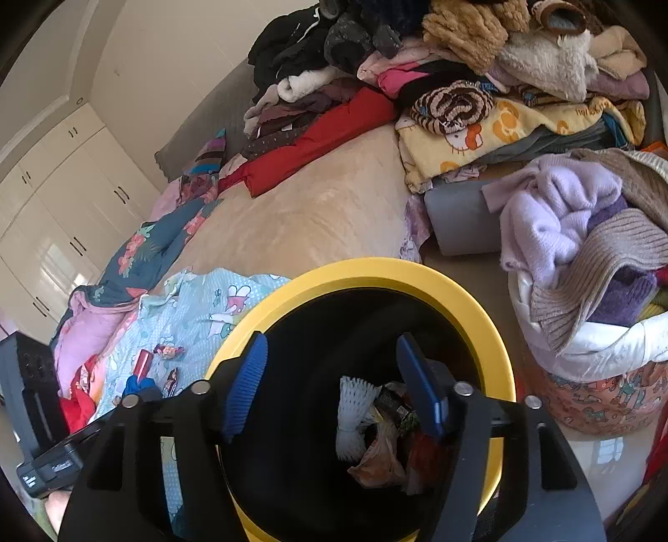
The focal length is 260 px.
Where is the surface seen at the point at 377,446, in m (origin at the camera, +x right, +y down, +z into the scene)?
(0.064, 0.247, 0.301)

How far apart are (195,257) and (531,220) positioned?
844mm

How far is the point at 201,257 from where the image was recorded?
0.69 metres

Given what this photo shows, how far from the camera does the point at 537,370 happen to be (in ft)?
0.98

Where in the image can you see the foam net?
(353,413)

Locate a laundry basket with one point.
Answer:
[593, 355]

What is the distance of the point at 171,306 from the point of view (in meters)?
0.49

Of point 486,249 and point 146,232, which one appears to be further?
point 146,232

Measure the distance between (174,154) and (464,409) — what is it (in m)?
2.42

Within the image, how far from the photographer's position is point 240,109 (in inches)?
49.47

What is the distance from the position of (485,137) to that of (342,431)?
0.67m

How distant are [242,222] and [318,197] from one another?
28.9cm

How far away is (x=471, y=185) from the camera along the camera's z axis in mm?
560

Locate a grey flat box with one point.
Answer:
[464, 221]

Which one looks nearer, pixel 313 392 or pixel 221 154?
pixel 313 392

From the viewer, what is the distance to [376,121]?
62.5cm

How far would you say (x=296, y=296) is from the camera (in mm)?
261

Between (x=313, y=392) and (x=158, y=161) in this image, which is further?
(x=158, y=161)

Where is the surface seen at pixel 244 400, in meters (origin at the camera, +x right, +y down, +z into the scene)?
(-0.035, 0.050, 0.088)

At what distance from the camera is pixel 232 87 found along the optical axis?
3.844ft
